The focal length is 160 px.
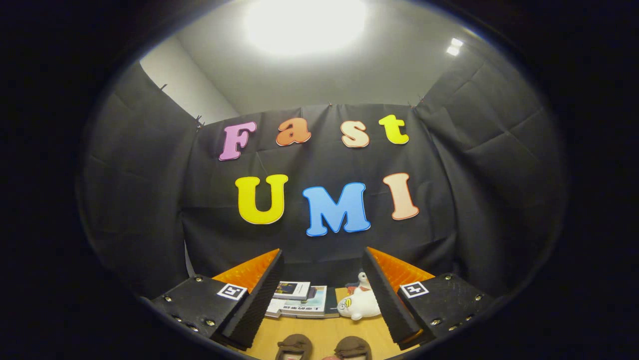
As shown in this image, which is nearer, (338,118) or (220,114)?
(338,118)

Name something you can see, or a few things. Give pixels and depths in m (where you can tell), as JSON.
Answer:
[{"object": "white plush toy", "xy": [358, 302], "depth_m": 0.411}, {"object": "wooden tabletop", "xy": [329, 333]}]

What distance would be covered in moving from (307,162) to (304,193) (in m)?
0.214

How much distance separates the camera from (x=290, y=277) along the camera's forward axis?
0.773 m

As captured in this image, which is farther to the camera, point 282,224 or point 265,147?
point 265,147

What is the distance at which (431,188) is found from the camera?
83.9 cm

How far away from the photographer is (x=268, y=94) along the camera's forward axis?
7.297 ft

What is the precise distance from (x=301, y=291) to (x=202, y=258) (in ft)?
2.471

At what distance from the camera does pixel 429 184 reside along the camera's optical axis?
2.794ft

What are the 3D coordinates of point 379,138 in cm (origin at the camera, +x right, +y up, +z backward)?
(37.1, 36.8, -100.6)

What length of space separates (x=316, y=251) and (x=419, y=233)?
1.939ft

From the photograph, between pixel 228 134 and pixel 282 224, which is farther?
pixel 228 134

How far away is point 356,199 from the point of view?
88.0cm

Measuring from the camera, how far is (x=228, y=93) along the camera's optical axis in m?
2.031

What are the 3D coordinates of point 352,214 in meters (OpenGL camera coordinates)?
(0.151, -0.174, -0.861)

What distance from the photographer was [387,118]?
3.432 feet

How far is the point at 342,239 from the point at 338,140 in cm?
68.3

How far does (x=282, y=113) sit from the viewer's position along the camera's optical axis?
1103mm
